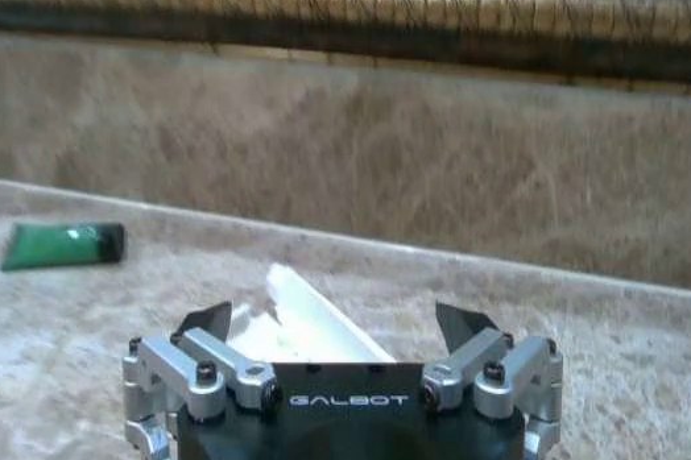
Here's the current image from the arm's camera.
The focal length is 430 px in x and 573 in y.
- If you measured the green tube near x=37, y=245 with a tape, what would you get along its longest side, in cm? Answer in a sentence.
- At full length, the green tube near x=37, y=245 measures close to 10.1 centimetres.
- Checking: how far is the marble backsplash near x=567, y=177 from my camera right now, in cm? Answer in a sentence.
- The range from the camera to the marble backsplash near x=567, y=177 is 35.1 centimetres.
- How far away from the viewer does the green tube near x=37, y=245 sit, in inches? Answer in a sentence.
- The camera sees the green tube near x=37, y=245 at a depth of 14.5 inches.
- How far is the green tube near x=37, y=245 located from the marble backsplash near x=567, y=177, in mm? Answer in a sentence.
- Going straight from the green tube near x=37, y=245 to the marble backsplash near x=567, y=177 covers 451 millimetres.
